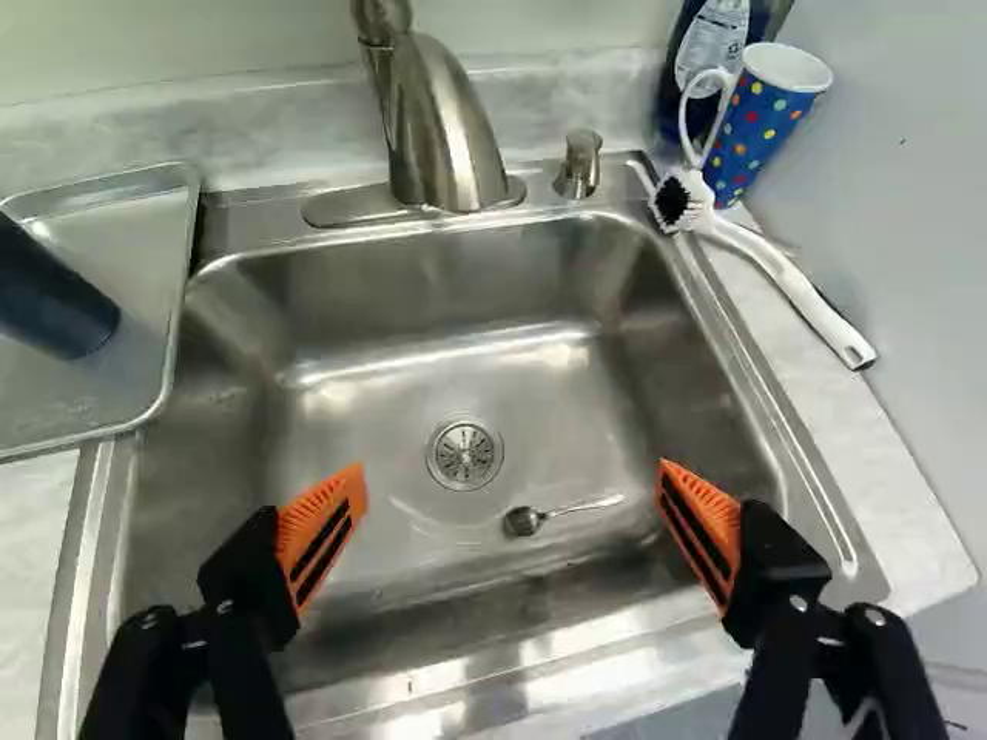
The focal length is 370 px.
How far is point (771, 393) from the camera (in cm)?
35.5
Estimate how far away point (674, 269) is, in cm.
41.8
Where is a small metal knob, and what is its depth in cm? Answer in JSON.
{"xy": [580, 162], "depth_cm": 41.7}
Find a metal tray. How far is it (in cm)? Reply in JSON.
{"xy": [116, 380], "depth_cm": 31.6}
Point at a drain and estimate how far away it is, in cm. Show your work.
Position in the image: (464, 455)
Opposite edges: (426, 456), (501, 456)
Size in the image = 501 - 426 = 75 px
Physical size ≈ 10.8 cm
Distance from the camera = focal length × physical size / size in the image = 370 × 10.8 / 75 = 53.3 cm
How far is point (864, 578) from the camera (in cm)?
29.2
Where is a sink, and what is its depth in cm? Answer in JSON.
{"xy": [571, 363], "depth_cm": 59.1}
